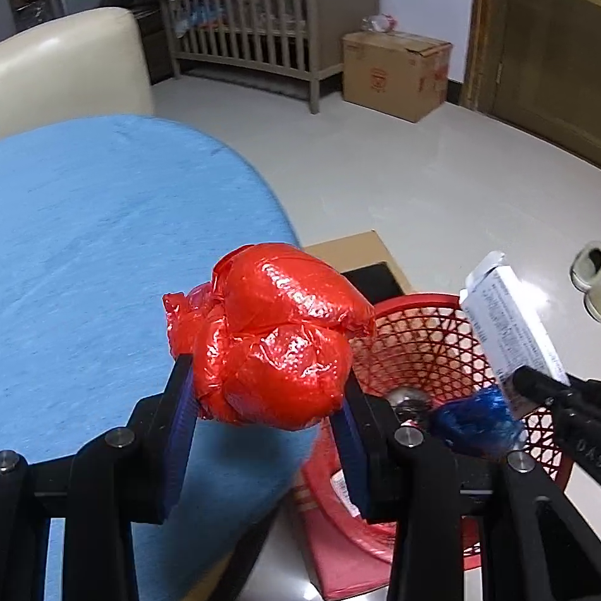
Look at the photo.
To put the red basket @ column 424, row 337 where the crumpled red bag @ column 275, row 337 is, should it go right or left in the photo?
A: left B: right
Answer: A
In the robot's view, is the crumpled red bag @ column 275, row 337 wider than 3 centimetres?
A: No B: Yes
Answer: B
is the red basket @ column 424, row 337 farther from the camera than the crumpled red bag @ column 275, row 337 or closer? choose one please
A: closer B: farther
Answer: B
